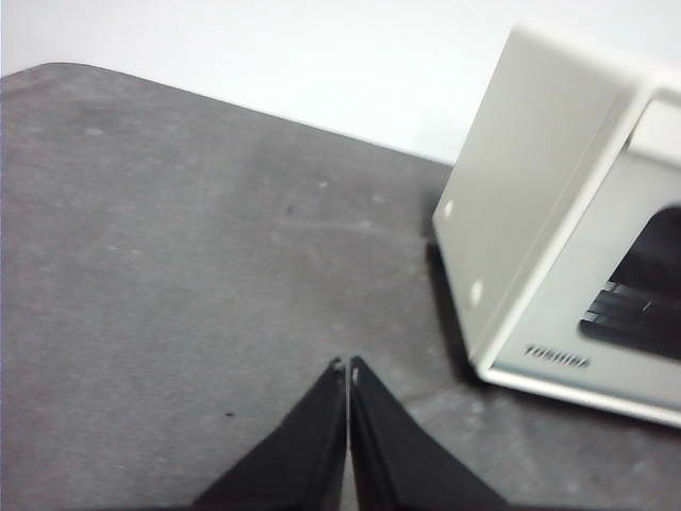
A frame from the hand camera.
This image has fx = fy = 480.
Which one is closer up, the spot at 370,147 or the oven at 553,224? The oven at 553,224
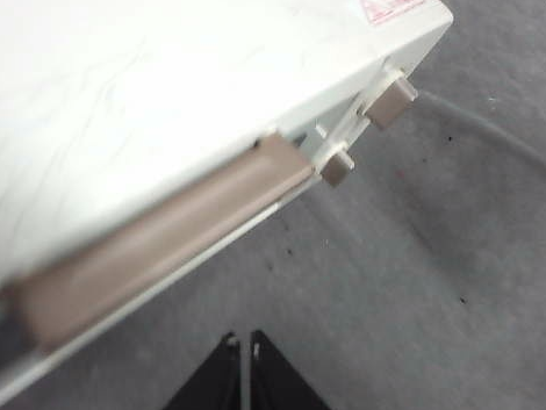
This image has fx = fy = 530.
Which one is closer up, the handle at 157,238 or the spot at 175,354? The handle at 157,238
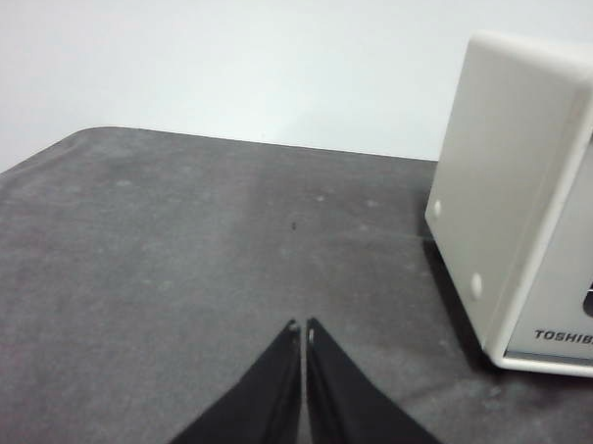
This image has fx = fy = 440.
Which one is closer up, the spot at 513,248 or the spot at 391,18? The spot at 513,248
